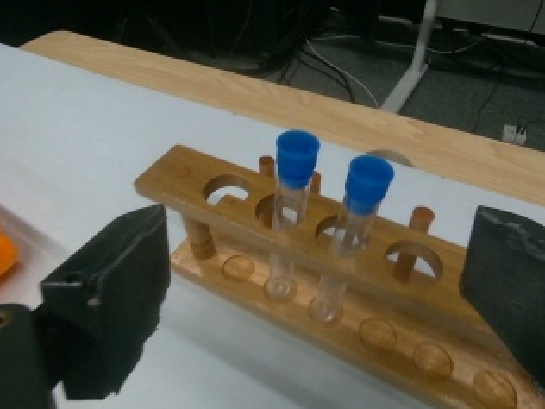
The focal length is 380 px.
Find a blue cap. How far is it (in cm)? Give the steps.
Pixel: (299, 144)
Endpoints: (297, 132), (297, 187)
Size in the image = 187 − 132 = 55 px
Real size ≈ 2.1 cm
Distance from the camera = focal length × real size ÷ size in the image = 380 × 2.1 ÷ 55 = 14.5 cm
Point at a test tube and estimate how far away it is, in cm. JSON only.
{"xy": [369, 178], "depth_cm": 13.2}
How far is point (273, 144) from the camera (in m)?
0.338
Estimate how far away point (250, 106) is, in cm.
41.8
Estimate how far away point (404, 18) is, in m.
1.920
